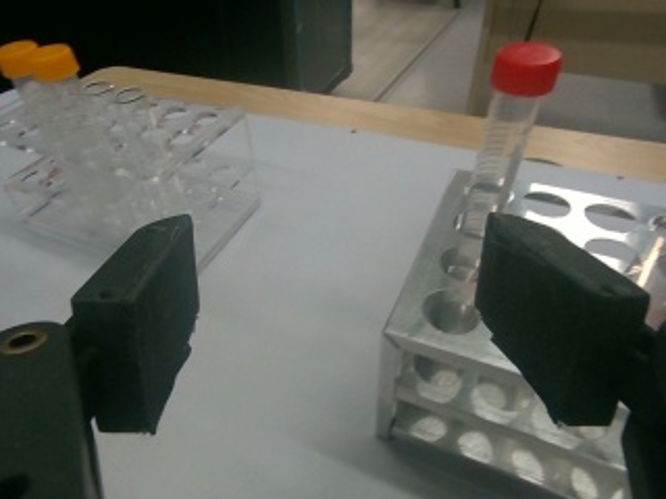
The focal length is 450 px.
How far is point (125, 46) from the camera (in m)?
1.24
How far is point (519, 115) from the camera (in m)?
0.16
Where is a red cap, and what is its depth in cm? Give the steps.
Location: (527, 63)
Edges: (496, 61), (557, 76)
Apparent span = sqrt((557 - 496)^2 + (76 - 61)^2) = 63 px
Real span: about 2.0 cm
Distance = focal length * real span / apparent span = 450 * 2.0 / 63 = 14.3 cm
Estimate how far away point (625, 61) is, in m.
1.23
